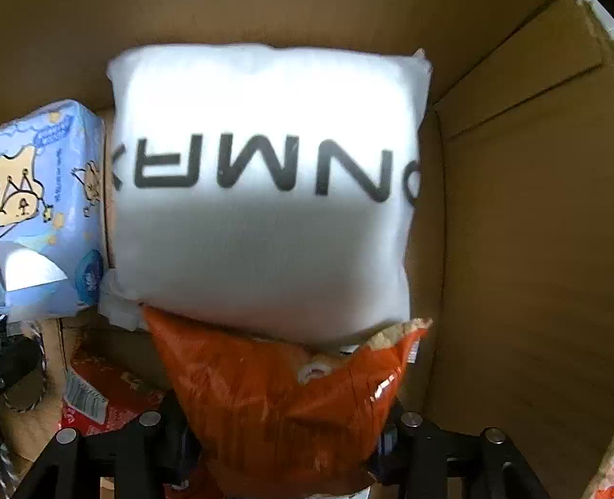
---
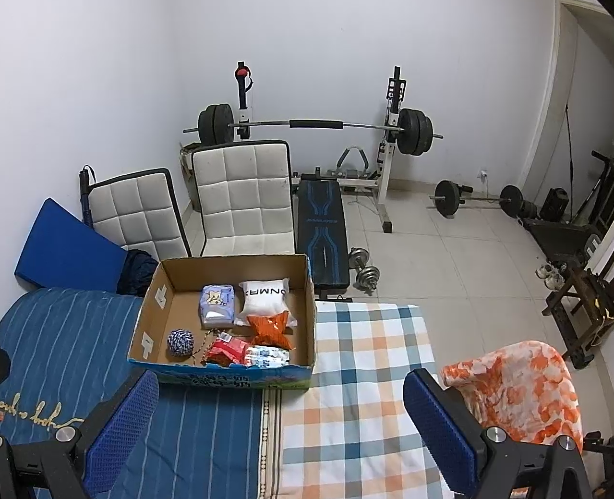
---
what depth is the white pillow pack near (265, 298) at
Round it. 58 cm
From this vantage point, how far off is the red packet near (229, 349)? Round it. 53 cm
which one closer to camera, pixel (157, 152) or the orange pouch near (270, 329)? the orange pouch near (270, 329)
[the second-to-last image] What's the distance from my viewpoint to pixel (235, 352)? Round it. 7 cm
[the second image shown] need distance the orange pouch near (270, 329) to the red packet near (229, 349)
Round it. 9 cm
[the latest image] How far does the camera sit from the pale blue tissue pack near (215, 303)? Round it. 60 cm
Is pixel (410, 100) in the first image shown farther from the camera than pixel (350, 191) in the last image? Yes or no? no
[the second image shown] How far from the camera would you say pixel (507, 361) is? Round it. 53 cm
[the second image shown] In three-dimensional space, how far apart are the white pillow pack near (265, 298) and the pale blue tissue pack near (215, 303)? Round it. 12 cm
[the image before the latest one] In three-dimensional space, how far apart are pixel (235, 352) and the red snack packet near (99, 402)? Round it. 8 cm
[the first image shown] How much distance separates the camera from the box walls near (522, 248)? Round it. 8 cm
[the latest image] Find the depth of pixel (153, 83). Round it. 139 cm
